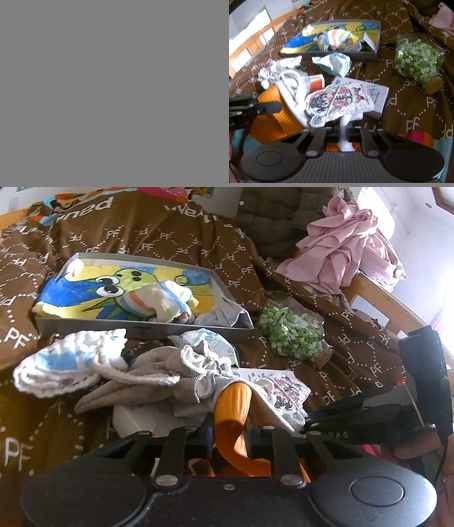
- Compare the crumpled printed packet seen at column 333, row 64 with the white box seen at column 378, row 95: which one is closer to the camera?
- The white box.
- what depth is the point at column 384, row 34 at
- Approximately 300 mm.
- Going by depth from the camera, is the point at column 359, row 70 the nearer one relative to the point at column 360, row 130? Write 1 for yes and 0 for no.
- 0
- Length of the straight line joining the point at column 384, row 34 and the point at column 387, row 54?
- Approximately 119 mm.
- Length of the straight line joining the point at column 374, row 85 and the crumpled printed packet seen at column 333, row 64?
- Approximately 104 mm.
